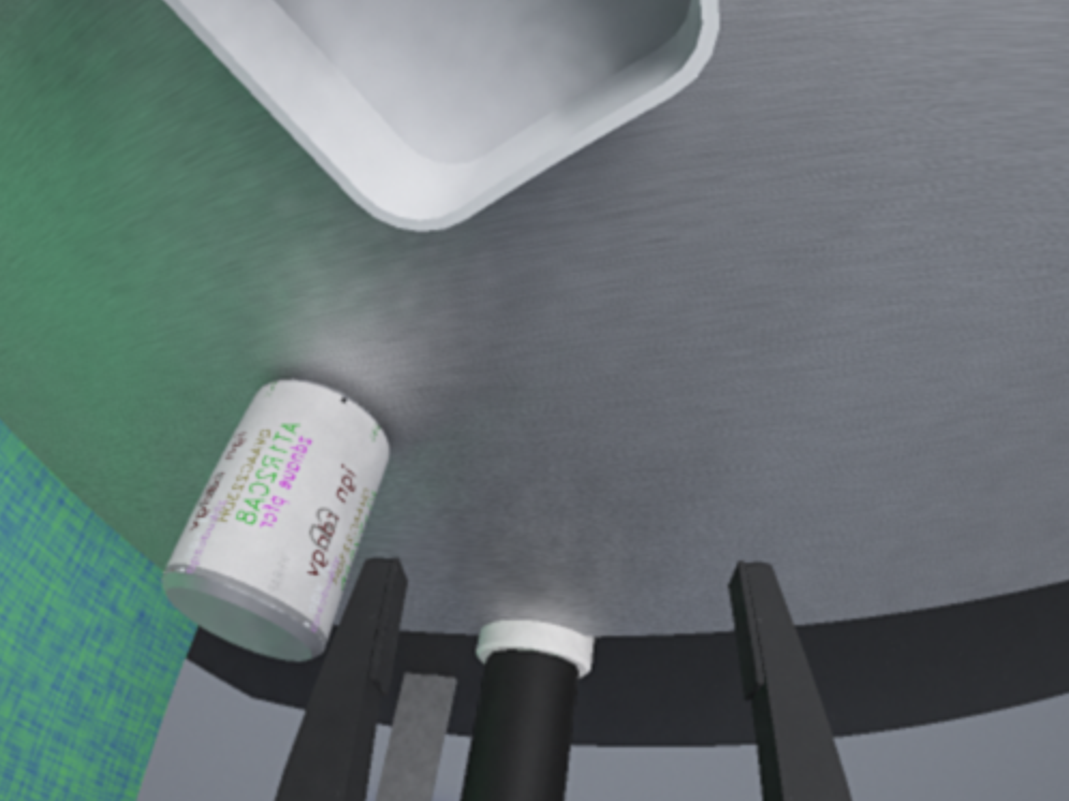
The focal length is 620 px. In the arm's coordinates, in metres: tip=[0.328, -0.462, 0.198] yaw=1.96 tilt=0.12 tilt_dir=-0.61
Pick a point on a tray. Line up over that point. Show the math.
Tray: pixel (432, 13)
Where the gripper would land: (606, 250)
Error right in the picture ≈ -0.051 m
Error up in the picture ≈ 0.079 m
Picture right, in the arm's axes = (cos(yaw), sin(yaw)) = (cos(1.96), sin(1.96)) = (-0.379, 0.925)
Picture up, in the arm's axes = (-sin(yaw), cos(yaw)) = (-0.925, -0.379)
Move = error right * picture right + error up * picture up = -0.051 * (-0.379, 0.925) + 0.079 * (-0.925, -0.379) = (-0.054, -0.077) m
Target = tip + move = (0.328, -0.462) + (-0.054, -0.077) = (0.274, -0.539) m
Length of the move = sqrt((-0.054)^2 + (-0.077)^2) = 0.094 m
Lined up before the move (within 0.02 m)? 0.094 >= 0.02, so no
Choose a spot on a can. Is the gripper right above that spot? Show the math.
Can: pixel (280, 520)
Where the gripper would land: (606, 250)
Error right in the picture ≈ -0.114 m
Error up in the picture ≈ -0.078 m
Picture right, in the arm's axes = (cos(yaw), sin(yaw)) = (cos(1.96), sin(1.96)) = (-0.379, 0.925)
Picture up, in the arm's axes = (-sin(yaw), cos(yaw)) = (-0.925, -0.379)
Move = error right * picture right + error up * picture up = -0.114 * (-0.379, 0.925) + (-0.078) * (-0.925, -0.379) = (0.115, -0.076) m
Target = tip + move = (0.328, -0.462) + (0.115, -0.076) = (0.443, -0.538) m
Length of the move = sqrt(0.115^2 + (-0.076)^2) = 0.138 m
Lined up (within 0.02 m)? 0.138 >= 0.02, so no
